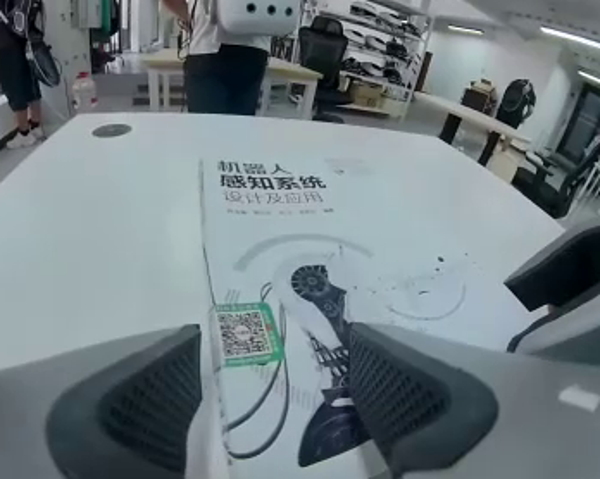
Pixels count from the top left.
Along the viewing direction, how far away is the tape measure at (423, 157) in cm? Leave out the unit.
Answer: not in the image
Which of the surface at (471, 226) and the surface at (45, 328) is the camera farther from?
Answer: surface at (471, 226)
